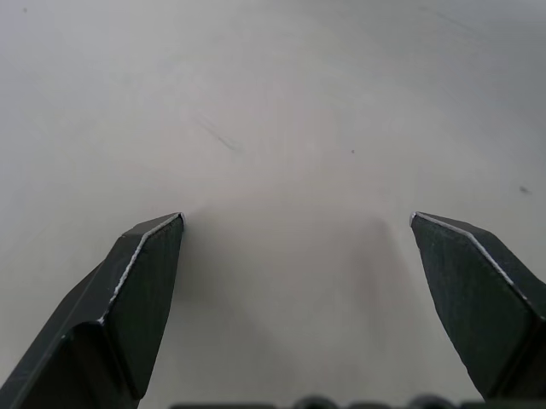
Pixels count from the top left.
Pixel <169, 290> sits 3 inches from the camera.
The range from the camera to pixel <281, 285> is 4 inches.
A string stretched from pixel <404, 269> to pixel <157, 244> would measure 3 inches.
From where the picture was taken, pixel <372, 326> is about 4 inches away.
